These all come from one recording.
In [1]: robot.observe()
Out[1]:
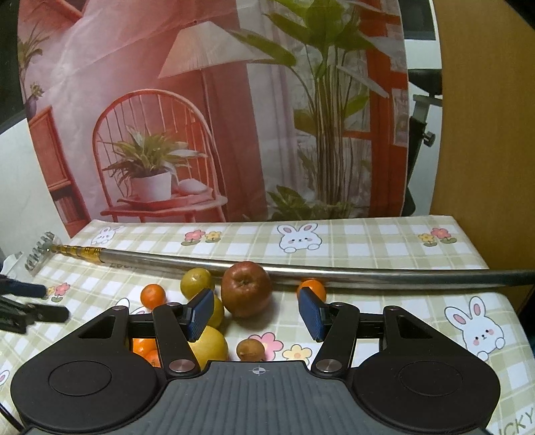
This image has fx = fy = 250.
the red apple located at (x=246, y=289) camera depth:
11 in.
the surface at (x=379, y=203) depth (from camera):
25 in.
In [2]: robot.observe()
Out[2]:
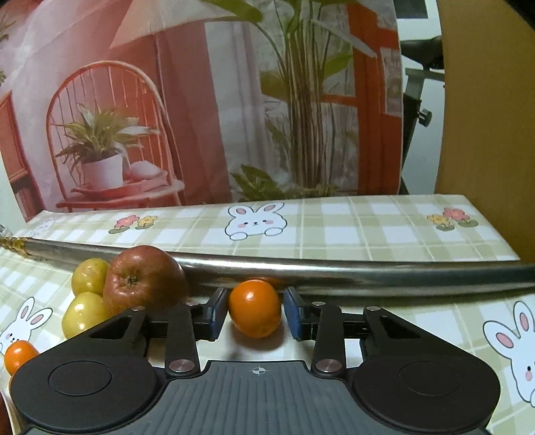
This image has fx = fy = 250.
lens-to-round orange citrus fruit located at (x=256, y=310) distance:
5 in.
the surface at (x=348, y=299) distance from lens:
7 in.
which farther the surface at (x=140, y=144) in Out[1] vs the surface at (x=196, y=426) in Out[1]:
The surface at (x=140, y=144) in Out[1].
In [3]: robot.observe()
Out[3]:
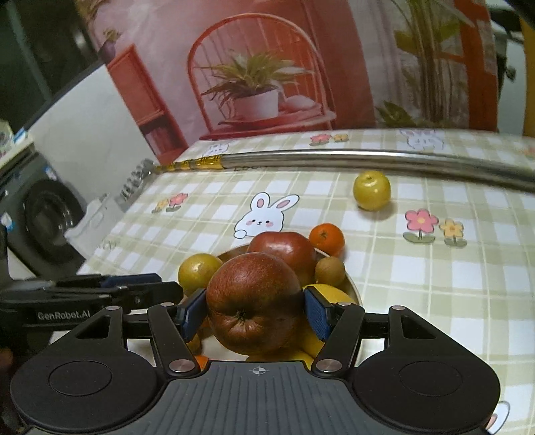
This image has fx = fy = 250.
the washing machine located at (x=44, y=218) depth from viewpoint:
42 in.
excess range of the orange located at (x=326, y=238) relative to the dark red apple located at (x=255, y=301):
5 in.
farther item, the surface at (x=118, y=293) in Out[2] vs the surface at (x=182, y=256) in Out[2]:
The surface at (x=182, y=256) in Out[2].
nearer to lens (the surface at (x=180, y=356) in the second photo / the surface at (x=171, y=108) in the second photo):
The surface at (x=180, y=356) in the second photo.
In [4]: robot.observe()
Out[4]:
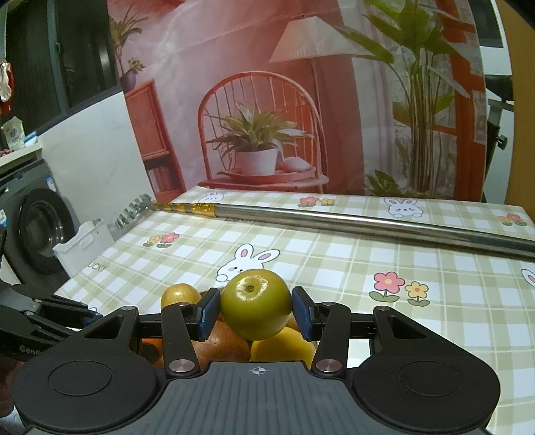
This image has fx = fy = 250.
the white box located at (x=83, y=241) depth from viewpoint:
42 in.
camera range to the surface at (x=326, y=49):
20 in.
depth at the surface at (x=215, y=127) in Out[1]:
23 in.
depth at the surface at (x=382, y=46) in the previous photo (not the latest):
17 in.
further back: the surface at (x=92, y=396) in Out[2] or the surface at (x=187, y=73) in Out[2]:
The surface at (x=187, y=73) in Out[2].
